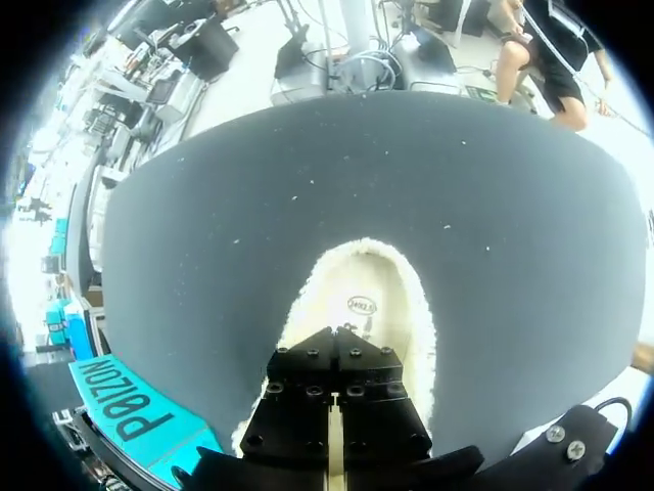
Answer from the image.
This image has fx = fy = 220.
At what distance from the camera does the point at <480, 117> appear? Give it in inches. Approximately 5 inches.
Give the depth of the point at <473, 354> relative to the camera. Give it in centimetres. About 13 centimetres.
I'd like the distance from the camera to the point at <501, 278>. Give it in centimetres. It's roughly 13 centimetres from the lens.
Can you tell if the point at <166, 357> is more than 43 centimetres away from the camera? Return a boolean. false
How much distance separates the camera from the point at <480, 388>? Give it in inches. That's 5 inches.
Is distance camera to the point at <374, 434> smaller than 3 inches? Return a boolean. true
